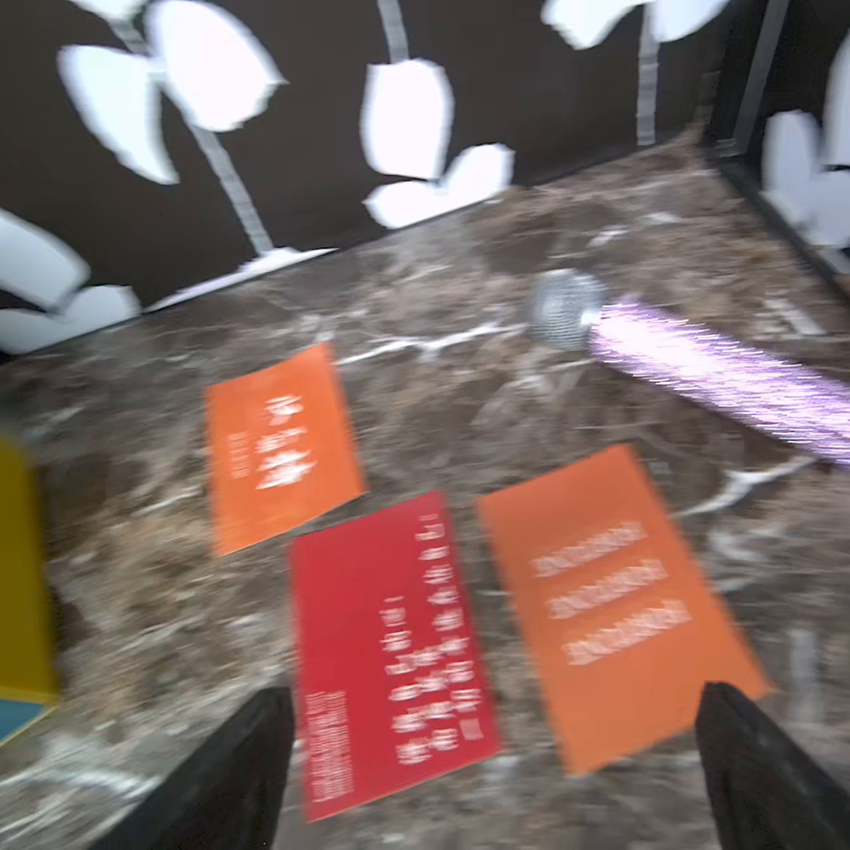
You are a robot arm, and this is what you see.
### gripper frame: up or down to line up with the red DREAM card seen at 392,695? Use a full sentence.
To aim directly at the red DREAM card seen at 392,695, the end effector must shift, in its own frame, down.

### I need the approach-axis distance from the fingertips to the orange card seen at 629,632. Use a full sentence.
Depth-wise, along the approach, the orange card seen at 629,632 lies in front of the fingers by 11.7 centimeters.

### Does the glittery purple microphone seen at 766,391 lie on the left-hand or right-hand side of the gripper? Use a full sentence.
With respect to the fingers, the glittery purple microphone seen at 766,391 is located on the right.

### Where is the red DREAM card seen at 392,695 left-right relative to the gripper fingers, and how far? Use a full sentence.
Centering the tool tip on the red DREAM card seen at 392,695 calls for a sideways translation of 5.0 centimeters to the left.

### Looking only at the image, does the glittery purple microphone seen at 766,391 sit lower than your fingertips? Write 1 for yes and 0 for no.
0.

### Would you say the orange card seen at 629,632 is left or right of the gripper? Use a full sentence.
With respect to the fingers, the orange card seen at 629,632 is located on the right.

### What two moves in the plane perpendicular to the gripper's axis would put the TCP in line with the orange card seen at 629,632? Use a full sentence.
Aligning the claw with the orange card seen at 629,632 in gripper coordinates takes 7.3 centimeters to the right and 10.7 centimeters down.

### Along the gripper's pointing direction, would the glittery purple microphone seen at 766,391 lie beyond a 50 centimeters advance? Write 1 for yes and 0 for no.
0

